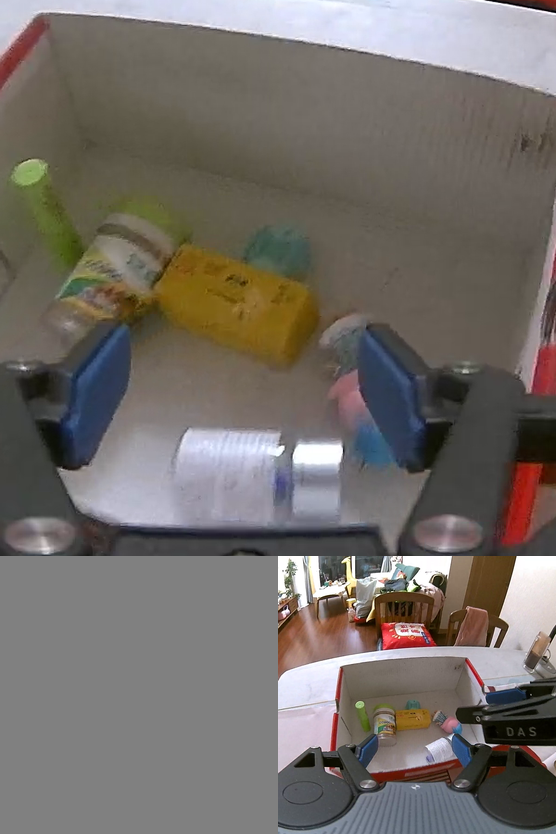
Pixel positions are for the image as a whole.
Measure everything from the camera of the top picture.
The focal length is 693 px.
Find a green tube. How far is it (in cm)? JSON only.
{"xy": [46, 198], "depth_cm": 32.2}
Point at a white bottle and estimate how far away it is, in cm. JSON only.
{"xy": [257, 475], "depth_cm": 25.4}
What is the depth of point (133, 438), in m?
0.308
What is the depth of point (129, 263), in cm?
32.3
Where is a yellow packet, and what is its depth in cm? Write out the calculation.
Position in the image: (239, 304)
Edges: (220, 345), (251, 266)
Span in the image = sqrt((251 - 220)^2 + (345 - 266)^2) = 85 px
True span: about 4.1 cm
Distance = focal length * true span / span in the image = 693 * 4.1 / 85 = 33.4 cm
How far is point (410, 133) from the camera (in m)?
0.320
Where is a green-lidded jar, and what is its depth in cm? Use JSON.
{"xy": [114, 272], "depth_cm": 31.9}
